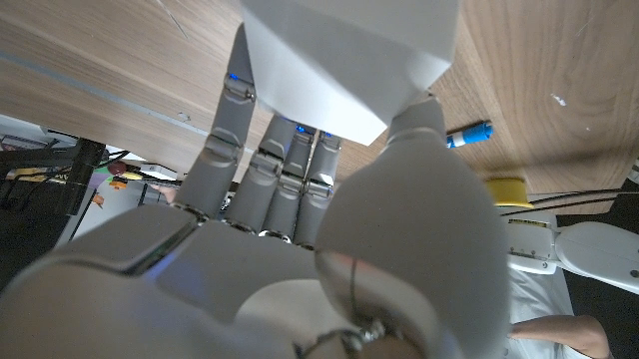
depth reading for pixel (143, 153):
507 millimetres
pixel (57, 89) camera distance:
299 millimetres
pixel (58, 46) range from camera:
224 millimetres
viewer distance to pixel (143, 67):
239 millimetres
